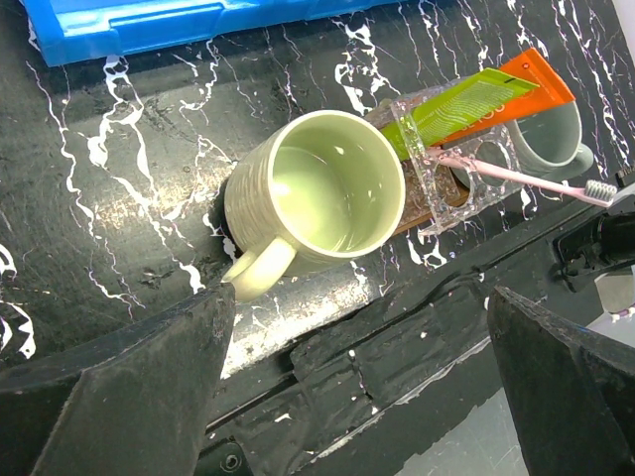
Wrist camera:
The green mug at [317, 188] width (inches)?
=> approx. 3.3 inches
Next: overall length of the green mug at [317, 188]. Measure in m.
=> approx. 0.120 meters
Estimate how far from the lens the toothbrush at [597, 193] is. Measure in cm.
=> approx. 29.6 centimeters
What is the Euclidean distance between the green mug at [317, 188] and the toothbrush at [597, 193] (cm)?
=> approx. 20.2 centimeters
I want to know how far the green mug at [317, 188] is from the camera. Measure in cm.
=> approx. 33.1 centimeters
